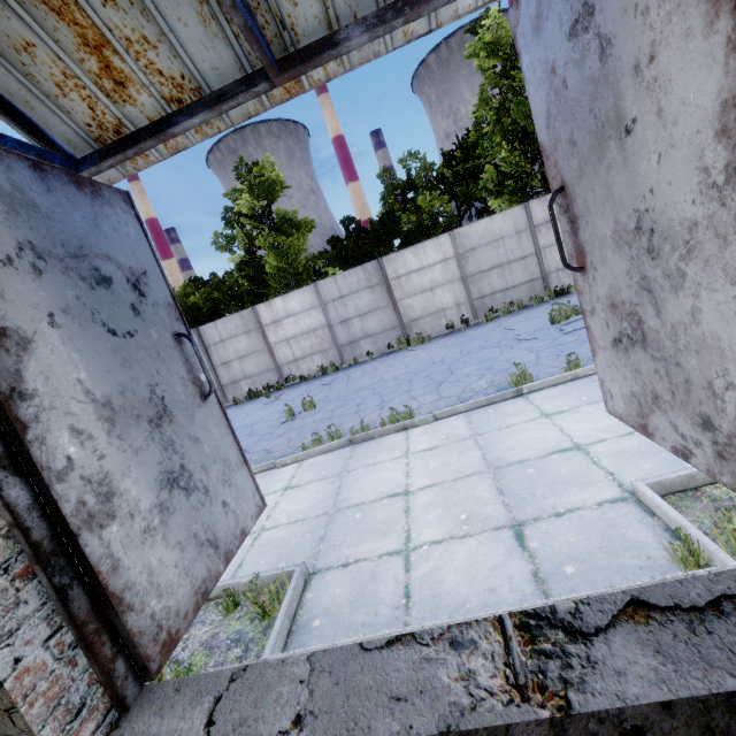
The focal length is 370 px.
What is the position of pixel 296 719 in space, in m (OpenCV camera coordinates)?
(-0.21, 1.05, 1.10)

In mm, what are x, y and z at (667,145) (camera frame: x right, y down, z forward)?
(917, -681, 1126)

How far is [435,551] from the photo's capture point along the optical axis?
3309 millimetres

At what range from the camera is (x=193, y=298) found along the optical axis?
18078 millimetres

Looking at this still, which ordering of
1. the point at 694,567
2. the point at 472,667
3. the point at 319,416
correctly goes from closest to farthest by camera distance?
the point at 472,667 < the point at 694,567 < the point at 319,416

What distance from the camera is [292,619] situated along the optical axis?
10.1ft

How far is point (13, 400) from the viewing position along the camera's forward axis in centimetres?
126

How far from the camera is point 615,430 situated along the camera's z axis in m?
4.15

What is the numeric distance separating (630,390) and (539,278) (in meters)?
14.1

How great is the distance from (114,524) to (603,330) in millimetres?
2410

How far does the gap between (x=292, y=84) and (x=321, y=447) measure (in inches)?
212

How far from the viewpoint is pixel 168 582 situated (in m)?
1.62

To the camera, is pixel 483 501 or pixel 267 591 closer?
pixel 267 591

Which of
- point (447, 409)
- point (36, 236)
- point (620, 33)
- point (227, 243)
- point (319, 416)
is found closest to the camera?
point (620, 33)

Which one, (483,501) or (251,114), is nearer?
(251,114)

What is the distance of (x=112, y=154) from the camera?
93.5 inches

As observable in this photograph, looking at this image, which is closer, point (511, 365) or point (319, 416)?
point (511, 365)

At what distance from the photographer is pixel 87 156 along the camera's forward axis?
239 cm

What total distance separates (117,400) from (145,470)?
0.34 m

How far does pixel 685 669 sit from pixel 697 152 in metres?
1.35

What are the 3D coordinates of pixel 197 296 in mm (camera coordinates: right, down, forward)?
(-8433, -3549, 18172)

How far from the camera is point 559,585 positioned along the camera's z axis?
2.57 m

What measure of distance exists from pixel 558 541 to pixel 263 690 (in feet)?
8.39
